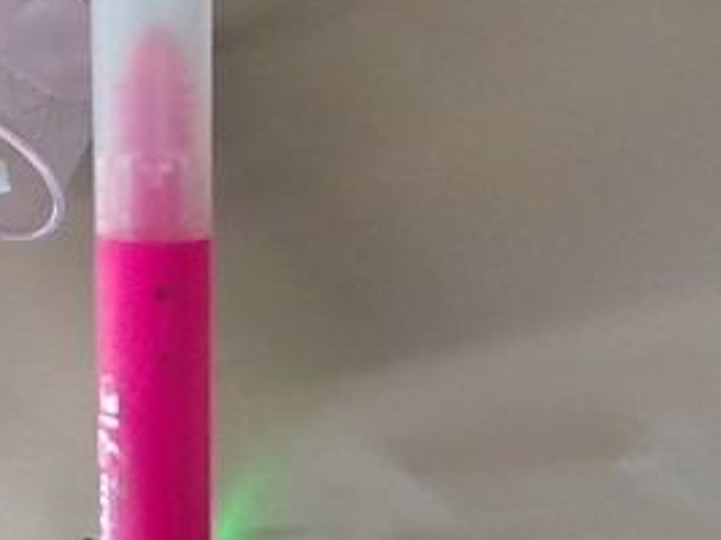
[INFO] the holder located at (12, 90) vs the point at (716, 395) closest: The holder located at (12, 90)
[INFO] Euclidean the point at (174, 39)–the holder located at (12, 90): 357 mm
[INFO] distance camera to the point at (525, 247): 565 mm
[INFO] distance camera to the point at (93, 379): 820 mm
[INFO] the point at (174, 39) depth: 131 mm
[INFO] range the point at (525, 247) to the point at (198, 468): 443 mm
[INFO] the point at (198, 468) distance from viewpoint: 137 mm
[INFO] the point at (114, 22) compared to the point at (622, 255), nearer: The point at (114, 22)
